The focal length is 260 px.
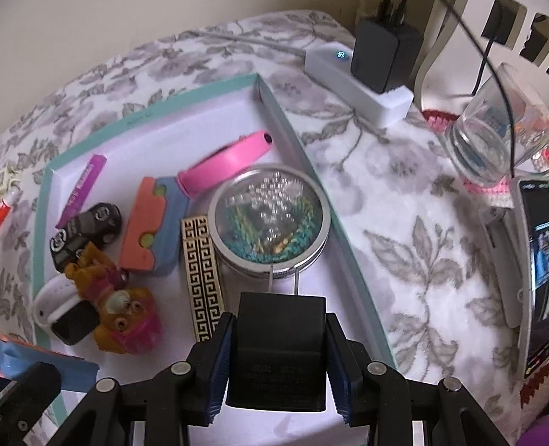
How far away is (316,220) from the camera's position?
0.464ft

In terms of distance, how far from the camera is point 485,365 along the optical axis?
0.126 metres

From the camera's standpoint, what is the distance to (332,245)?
0.157 metres

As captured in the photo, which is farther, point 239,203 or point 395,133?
point 395,133

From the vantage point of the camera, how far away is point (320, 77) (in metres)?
0.236

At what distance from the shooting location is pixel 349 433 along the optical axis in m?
0.116

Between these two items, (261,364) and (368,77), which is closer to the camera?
(261,364)

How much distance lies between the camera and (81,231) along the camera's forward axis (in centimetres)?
15.1

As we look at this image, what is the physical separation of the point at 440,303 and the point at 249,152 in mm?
162

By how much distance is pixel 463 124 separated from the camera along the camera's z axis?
204 mm

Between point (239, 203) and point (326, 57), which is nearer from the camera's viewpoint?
point (239, 203)

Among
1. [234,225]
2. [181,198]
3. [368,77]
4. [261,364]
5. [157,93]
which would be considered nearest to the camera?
[261,364]

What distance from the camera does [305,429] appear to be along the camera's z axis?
0.119 metres

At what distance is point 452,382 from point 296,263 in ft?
0.299

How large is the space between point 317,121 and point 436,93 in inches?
6.25

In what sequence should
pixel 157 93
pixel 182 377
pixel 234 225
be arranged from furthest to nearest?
pixel 157 93 > pixel 234 225 > pixel 182 377

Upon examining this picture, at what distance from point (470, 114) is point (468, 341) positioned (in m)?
0.220

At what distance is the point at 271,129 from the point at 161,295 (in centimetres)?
15.4

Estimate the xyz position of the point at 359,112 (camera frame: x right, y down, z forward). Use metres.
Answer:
(0.079, -0.107, 0.221)

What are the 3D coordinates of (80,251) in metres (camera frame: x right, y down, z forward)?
(-0.145, 0.017, 0.154)

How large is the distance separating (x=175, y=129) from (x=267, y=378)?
214 millimetres

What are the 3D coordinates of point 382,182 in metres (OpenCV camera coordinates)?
(0.083, -0.033, 0.189)

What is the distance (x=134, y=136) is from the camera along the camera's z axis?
0.211 m
